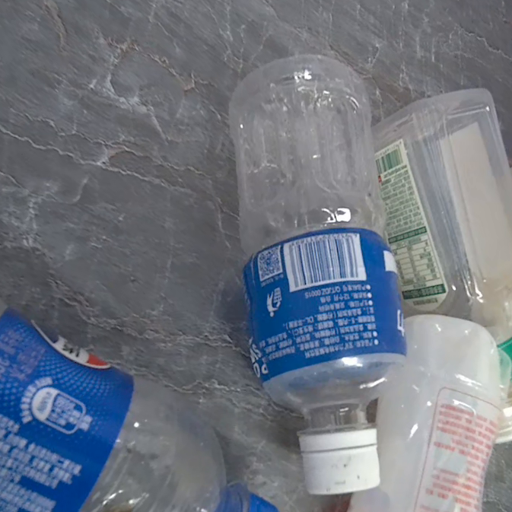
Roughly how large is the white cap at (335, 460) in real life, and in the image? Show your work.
True size: about 2.9 cm
Edge pixels: (303, 463), (377, 458)
Size in pixels = sqrt((377 - 303)^2 + (463 - 458)^2) = 74 px
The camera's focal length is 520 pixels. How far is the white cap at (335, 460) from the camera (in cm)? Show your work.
Distance = focal length * true size / size in pixels = 520 * 2.9 / 74 = 20.4 cm
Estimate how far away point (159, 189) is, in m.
0.23
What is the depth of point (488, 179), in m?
0.24
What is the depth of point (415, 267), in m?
0.25
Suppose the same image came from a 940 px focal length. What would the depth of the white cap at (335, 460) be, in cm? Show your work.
Distance = focal length * true size / size in pixels = 940 * 2.9 / 74 = 36.8 cm
